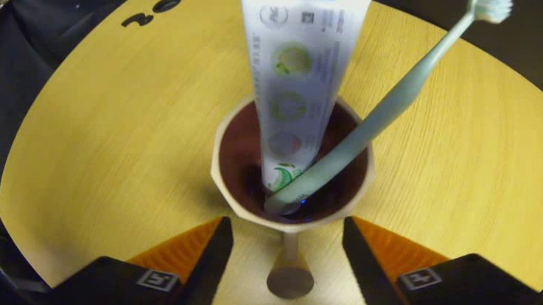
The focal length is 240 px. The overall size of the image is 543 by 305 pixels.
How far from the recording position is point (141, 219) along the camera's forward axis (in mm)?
288

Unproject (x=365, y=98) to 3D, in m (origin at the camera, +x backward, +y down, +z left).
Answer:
(-0.281, -0.077, -0.122)

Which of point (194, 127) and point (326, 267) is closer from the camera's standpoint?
point (326, 267)

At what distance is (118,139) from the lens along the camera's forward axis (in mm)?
324

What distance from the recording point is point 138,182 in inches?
11.92

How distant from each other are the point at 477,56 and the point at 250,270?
1.741ft

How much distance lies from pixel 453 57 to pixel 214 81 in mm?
403

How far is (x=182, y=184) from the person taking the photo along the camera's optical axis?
0.982 feet

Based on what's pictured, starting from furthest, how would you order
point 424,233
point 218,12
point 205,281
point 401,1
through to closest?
point 218,12, point 401,1, point 424,233, point 205,281

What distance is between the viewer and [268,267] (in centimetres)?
24.7

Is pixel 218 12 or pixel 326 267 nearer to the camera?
pixel 326 267

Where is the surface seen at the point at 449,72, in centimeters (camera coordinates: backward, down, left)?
(-27.3, -13.1, -28.2)

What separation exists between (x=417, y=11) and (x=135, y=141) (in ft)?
1.769

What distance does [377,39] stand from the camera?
30.1cm

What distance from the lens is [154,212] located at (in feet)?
0.951

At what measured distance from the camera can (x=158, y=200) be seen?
0.966 ft

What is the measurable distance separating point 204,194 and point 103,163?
191mm

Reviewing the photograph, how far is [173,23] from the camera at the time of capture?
15.22 inches

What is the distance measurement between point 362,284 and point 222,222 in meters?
0.094

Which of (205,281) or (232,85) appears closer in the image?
(205,281)

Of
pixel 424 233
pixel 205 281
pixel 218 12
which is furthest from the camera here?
pixel 218 12

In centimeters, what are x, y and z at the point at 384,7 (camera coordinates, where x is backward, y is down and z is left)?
(-31.4, -29.1, -20.5)

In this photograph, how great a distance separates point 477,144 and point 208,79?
1.401 feet
